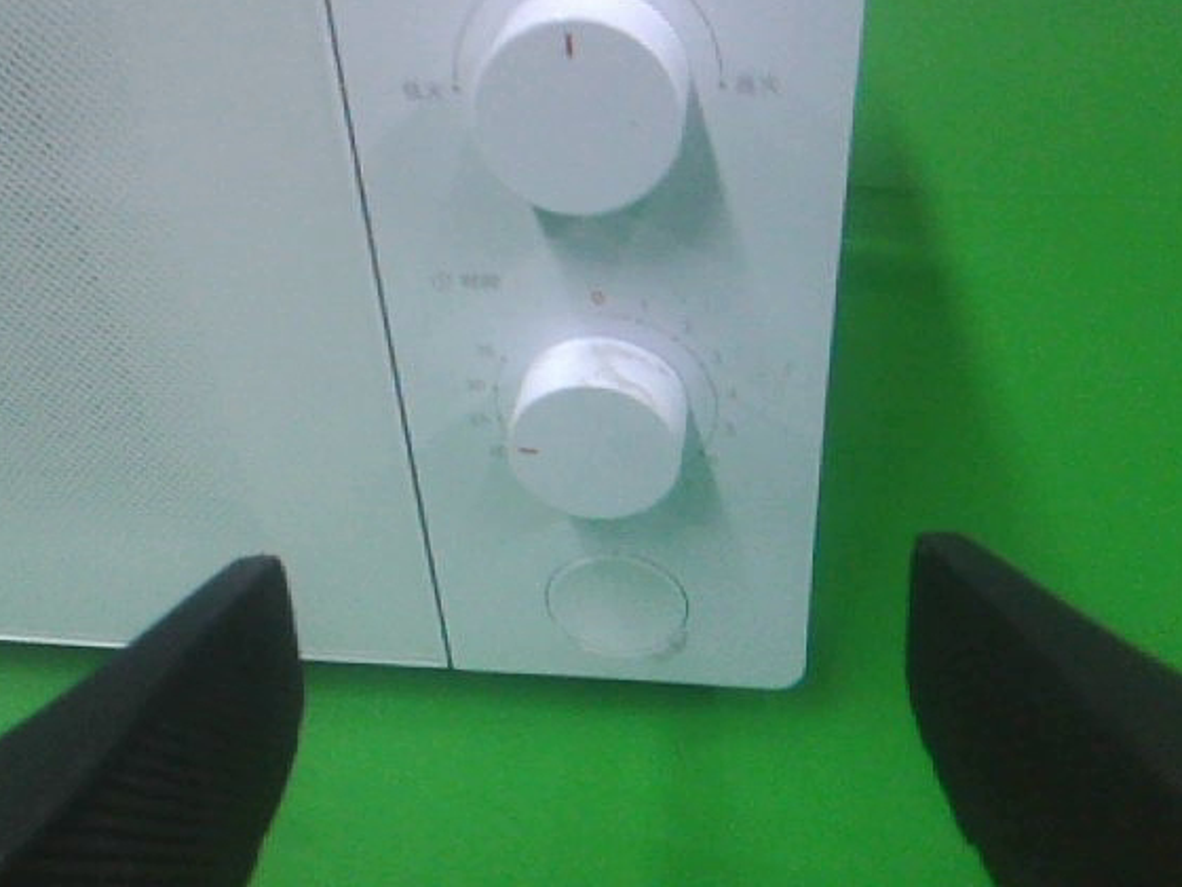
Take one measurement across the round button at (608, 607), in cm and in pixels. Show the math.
Real size ≈ 3.5 cm
Edges: (547, 607), (687, 607)
Size in pixels = 687 - 547 = 140 px
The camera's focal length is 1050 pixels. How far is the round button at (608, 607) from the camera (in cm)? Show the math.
Distance from the camera = focal length · real size / size in pixels = 1050 · 3.5 / 140 = 26.2 cm
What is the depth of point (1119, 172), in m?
0.539
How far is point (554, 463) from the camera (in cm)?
21.9
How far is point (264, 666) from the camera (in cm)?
10.8
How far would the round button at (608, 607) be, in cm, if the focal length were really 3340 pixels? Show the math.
Distance from the camera = focal length · real size / size in pixels = 3340 · 3.5 / 140 = 83.5 cm
